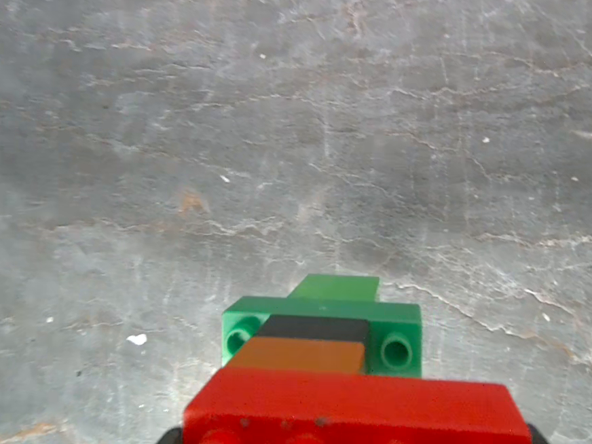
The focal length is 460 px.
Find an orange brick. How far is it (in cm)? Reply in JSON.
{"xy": [269, 352], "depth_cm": 11.5}
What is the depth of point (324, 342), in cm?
12.2
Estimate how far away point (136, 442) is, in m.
0.270
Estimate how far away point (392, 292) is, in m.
0.245
